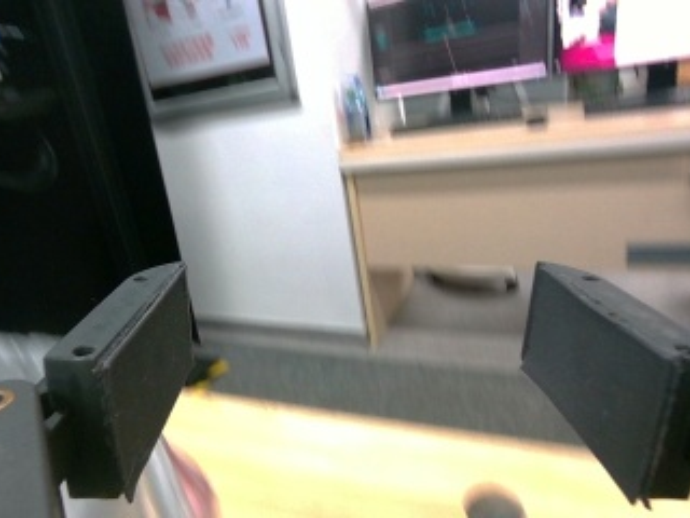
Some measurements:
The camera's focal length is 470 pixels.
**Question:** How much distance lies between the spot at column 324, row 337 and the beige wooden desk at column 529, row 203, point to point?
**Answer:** They're about 89 cm apart.

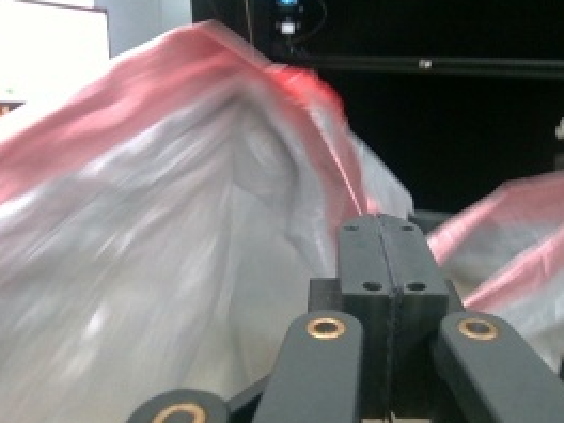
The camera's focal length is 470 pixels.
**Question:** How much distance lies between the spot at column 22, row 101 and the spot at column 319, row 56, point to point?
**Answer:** They're about 107 cm apart.

